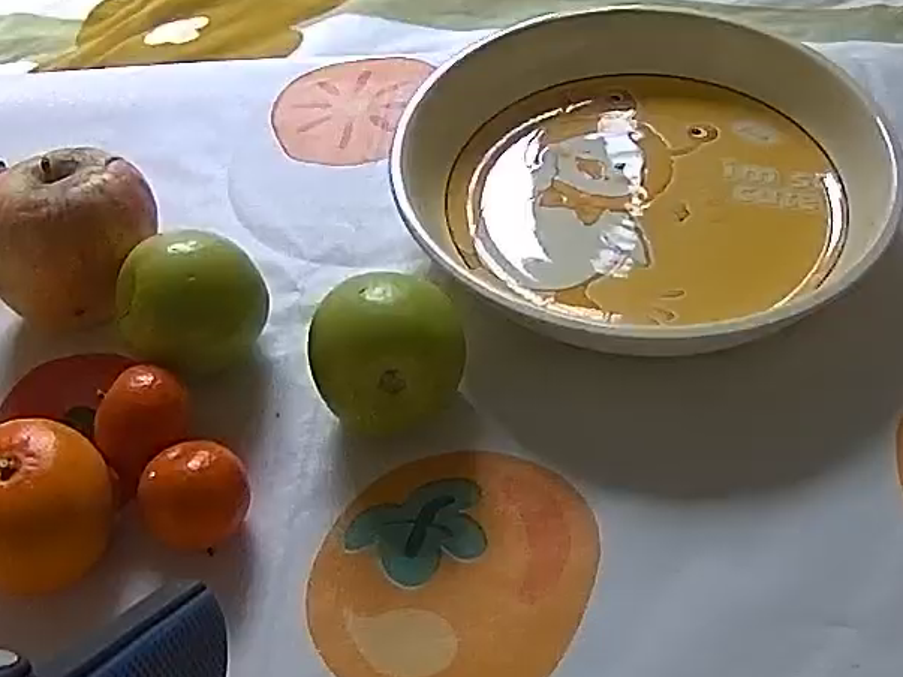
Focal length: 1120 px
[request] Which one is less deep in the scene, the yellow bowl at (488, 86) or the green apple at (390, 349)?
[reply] The green apple.
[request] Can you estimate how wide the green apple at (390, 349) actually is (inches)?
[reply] About 2.0 in.
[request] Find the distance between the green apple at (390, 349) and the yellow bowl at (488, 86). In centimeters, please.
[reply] About 16.6 cm.
